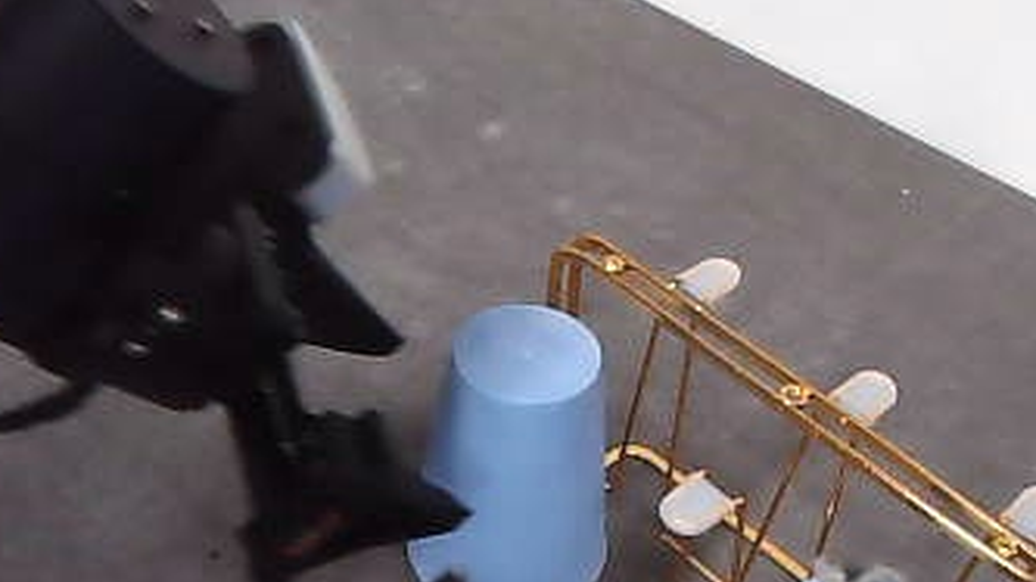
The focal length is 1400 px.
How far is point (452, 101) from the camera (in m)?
0.863
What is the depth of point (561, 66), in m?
0.907
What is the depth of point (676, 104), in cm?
89.9
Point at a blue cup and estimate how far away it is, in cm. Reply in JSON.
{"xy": [514, 446], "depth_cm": 50.6}
